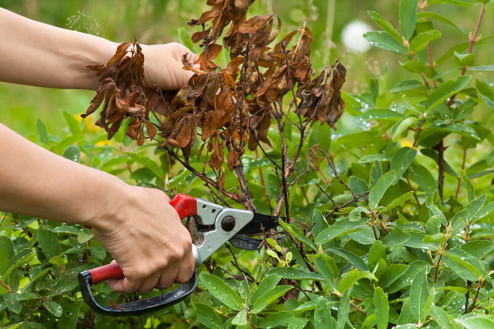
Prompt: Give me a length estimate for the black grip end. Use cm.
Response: It's about 10.8 centimeters long.

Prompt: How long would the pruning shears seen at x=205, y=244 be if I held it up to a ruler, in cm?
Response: around 20.7 centimeters

